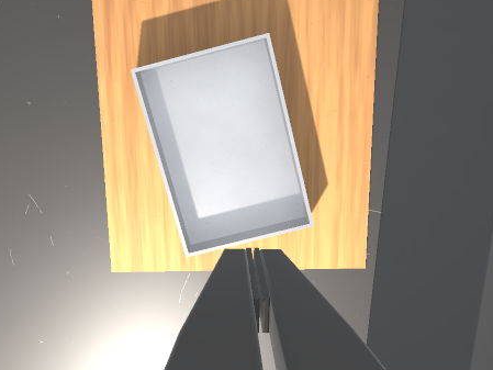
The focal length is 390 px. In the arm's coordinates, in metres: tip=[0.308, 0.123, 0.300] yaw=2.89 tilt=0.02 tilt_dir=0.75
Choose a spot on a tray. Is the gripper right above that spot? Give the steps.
Tray: at (224, 145)
Spot straight below the gripper: (237, 146)
Offset right in the picture ≈ -0.012 m
Offset up in the picture ≈ 0.001 m
Picture right, in the arm's axes = (cos(yaw), sin(yaw)) = (cos(2.89), sin(2.89)) = (-0.969, 0.249)
Picture up, in the arm's axes = (-sin(yaw), cos(yaw)) = (-0.249, -0.969)
Move = offset right · picture right + offset up · picture up = -0.012 · (-0.969, 0.249) + 0.001 · (-0.249, -0.969) = (0.011, -0.004) m
Goal = tip + move = (0.308, 0.123) + (0.011, -0.004) = (0.319, 0.119) m
Distance to move = √(0.011² + (-0.004)²) = 0.012 m
Lined up (within 0.02 m)? 0.012 < 0.02, so yes
